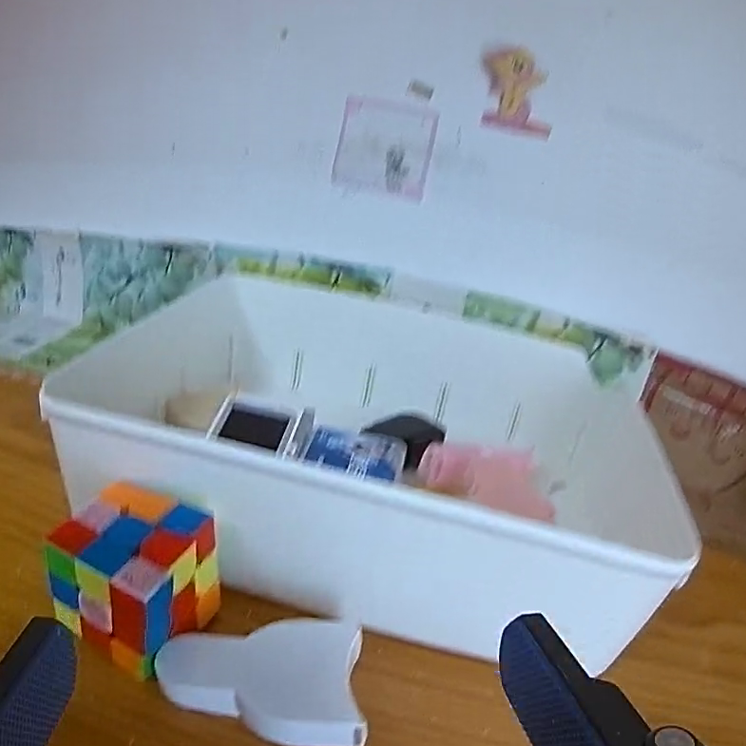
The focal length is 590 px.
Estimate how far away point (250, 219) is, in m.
0.454
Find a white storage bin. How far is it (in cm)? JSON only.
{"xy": [394, 559], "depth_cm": 23.6}
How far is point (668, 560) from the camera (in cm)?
19.2
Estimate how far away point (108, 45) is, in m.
0.413
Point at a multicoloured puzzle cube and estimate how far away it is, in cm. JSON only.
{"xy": [130, 567], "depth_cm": 21.5}
